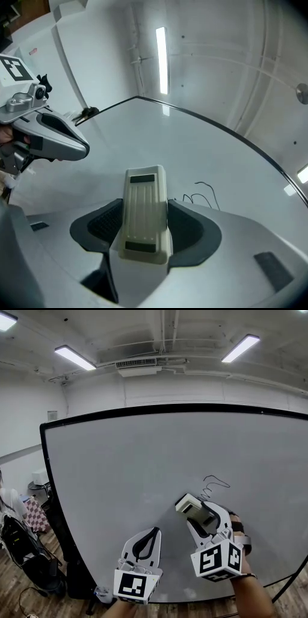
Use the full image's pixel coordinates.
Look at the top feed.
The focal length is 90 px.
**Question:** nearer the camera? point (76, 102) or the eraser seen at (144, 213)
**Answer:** The eraser seen at (144, 213).

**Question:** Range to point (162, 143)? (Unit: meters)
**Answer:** Approximately 0.19 m.

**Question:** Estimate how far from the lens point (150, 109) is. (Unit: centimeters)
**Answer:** Approximately 30 cm.

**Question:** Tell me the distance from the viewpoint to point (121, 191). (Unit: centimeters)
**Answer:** Approximately 14 cm.

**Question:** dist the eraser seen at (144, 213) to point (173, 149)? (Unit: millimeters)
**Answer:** Approximately 129 mm.

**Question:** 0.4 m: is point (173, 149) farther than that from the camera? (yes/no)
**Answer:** No.

